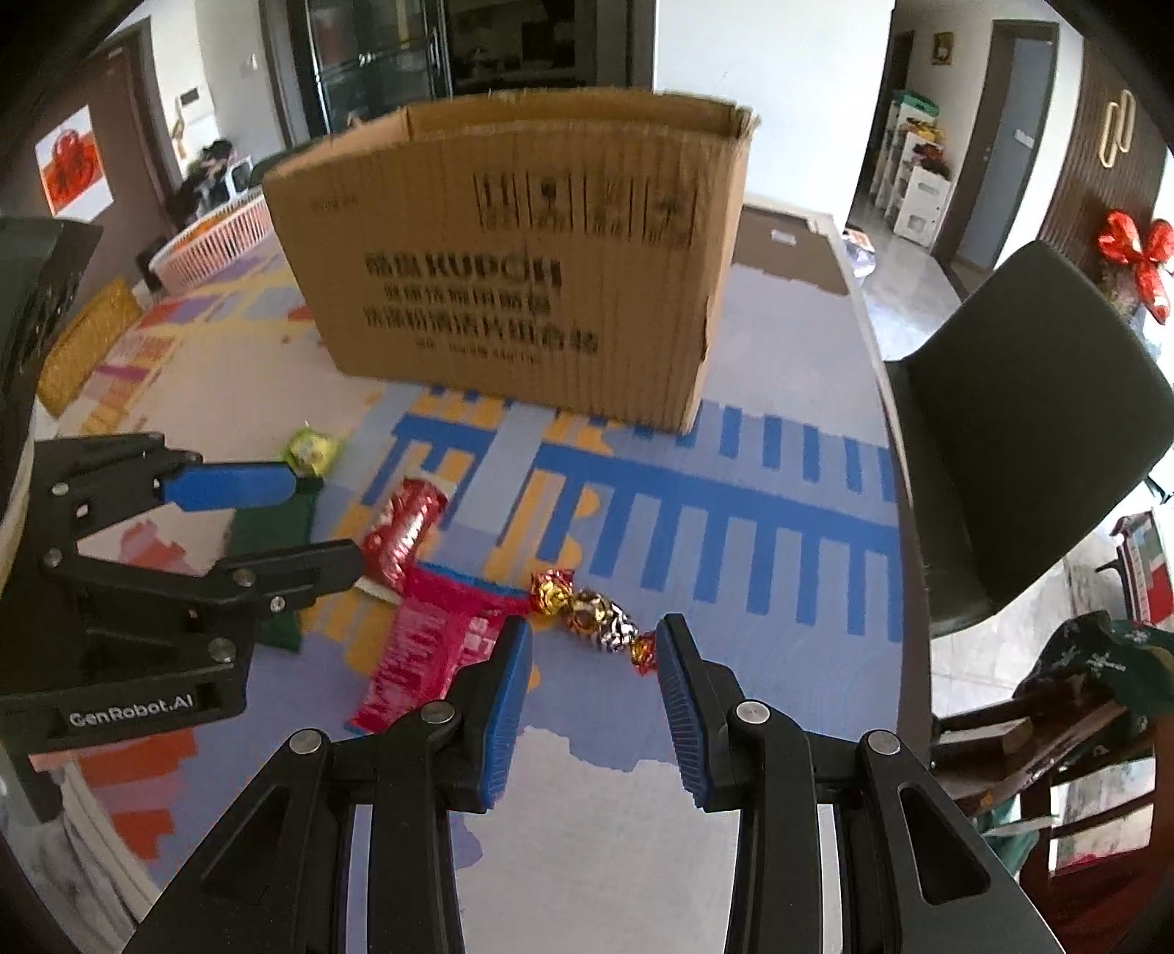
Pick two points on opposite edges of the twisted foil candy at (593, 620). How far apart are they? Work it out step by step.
Actual span ≈ 1.7 cm
Edges: (584, 637), (608, 597)
Span in the image = √((608 − 584)² + (637 − 597)²) = 47 px
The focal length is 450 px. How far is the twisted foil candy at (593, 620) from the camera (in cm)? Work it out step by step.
Depth = focal length × actual span / span in the image = 450 × 1.7 / 47 = 16.3 cm
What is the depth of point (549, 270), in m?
0.161
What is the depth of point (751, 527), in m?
0.202
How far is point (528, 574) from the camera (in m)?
0.191
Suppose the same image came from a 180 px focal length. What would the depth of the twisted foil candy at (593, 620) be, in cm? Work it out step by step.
Depth = focal length × actual span / span in the image = 180 × 1.7 / 47 = 6.5 cm
